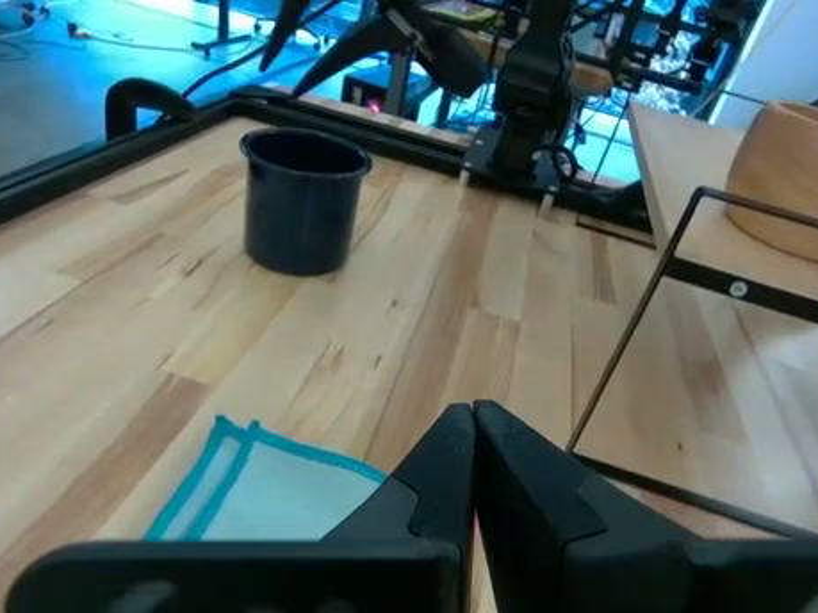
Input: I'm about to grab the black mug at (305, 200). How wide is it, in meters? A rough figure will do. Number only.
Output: 0.08
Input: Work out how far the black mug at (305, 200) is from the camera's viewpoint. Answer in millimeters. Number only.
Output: 427
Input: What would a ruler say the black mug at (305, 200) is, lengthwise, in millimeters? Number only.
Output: 126
